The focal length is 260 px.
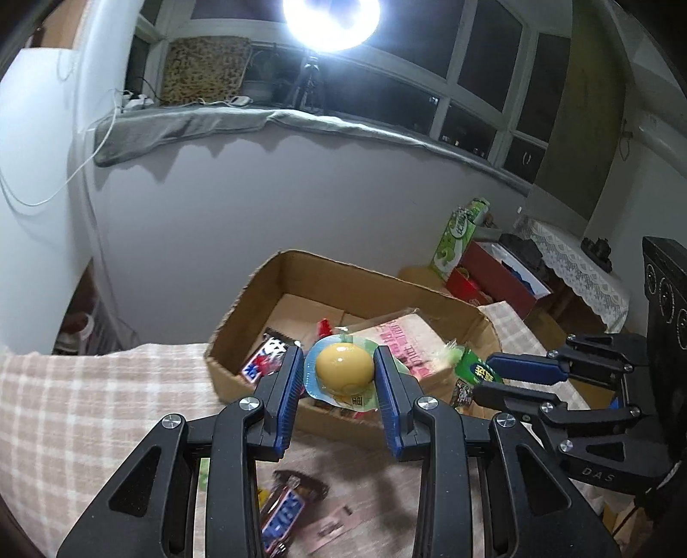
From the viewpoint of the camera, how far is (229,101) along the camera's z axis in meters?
0.726

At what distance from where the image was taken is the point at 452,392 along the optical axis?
0.792 ft

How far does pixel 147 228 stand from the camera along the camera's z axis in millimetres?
490

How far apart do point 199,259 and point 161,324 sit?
267 mm

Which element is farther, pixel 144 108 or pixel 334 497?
pixel 144 108

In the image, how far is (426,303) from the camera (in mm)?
295

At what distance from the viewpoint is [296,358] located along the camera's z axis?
0.107 meters

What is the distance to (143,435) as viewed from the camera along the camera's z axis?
148mm

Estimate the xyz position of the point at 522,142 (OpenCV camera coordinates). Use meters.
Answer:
(1.469, -1.143, 1.500)

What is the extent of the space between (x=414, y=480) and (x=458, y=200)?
858mm

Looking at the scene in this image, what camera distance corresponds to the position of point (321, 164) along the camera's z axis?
57.5 centimetres

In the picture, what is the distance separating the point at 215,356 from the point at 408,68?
63.54 inches

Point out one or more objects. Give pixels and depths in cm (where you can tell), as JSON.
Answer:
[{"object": "bench", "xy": [86, 386]}, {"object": "yellow jelly cup", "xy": [344, 365], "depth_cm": 10.5}, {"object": "blue-and-red bar", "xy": [266, 360], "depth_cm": 21.2}, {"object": "bright ring lamp", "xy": [330, 22]}, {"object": "open cardboard box", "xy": [480, 317], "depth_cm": 28.2}]

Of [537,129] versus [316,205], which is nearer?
[316,205]

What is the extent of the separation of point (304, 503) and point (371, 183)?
678 mm

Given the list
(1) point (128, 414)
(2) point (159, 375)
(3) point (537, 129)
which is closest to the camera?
(1) point (128, 414)

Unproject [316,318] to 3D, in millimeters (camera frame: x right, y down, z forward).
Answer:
(-26, 37, 299)

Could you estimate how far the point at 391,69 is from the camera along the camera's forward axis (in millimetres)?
1044
